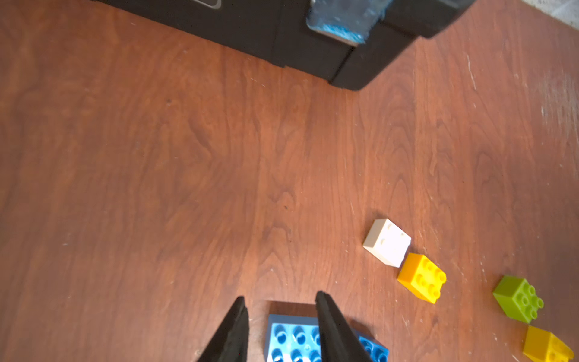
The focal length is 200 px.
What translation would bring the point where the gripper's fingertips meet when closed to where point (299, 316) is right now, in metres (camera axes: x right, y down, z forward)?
(0.012, 0.062, 0.087)

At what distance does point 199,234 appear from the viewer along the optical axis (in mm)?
175

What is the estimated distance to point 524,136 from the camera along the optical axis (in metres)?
0.286

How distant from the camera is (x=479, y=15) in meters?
0.310

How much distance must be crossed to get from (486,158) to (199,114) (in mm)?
352

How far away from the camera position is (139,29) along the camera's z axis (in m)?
0.191

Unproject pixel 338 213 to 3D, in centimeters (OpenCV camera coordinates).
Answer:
(5.3, 3.0, 20.7)

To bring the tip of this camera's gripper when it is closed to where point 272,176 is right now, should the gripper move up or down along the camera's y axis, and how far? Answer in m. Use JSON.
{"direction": "up", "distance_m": 0.056}

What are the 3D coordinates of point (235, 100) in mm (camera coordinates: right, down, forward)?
(-50, -76, 201)

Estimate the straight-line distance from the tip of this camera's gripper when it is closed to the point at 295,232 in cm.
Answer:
9.9

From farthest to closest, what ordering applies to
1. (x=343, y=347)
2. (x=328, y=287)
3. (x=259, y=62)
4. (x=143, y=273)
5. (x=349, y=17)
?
(x=259, y=62) > (x=328, y=287) > (x=143, y=273) > (x=349, y=17) > (x=343, y=347)

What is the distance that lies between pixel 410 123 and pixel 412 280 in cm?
16.6

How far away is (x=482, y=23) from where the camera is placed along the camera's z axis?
1.013 feet

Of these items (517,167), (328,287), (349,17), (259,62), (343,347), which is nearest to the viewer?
(343,347)

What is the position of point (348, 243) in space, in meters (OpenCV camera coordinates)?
(0.062, 0.058, 0.204)

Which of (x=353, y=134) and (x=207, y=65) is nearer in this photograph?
(x=207, y=65)

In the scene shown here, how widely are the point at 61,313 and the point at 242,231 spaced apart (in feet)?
0.454

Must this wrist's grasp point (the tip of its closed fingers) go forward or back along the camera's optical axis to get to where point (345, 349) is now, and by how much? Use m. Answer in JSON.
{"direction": "back", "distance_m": 0.031}

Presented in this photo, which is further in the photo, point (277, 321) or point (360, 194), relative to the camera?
point (360, 194)

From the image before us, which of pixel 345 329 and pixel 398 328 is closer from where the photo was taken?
pixel 345 329

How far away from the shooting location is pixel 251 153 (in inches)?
7.72

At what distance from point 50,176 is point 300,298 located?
0.737 ft

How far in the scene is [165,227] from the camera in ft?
0.557

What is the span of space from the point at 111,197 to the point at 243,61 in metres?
0.166

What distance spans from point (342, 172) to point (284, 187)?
65mm

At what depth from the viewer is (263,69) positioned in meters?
0.213

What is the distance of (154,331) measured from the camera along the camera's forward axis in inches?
6.18
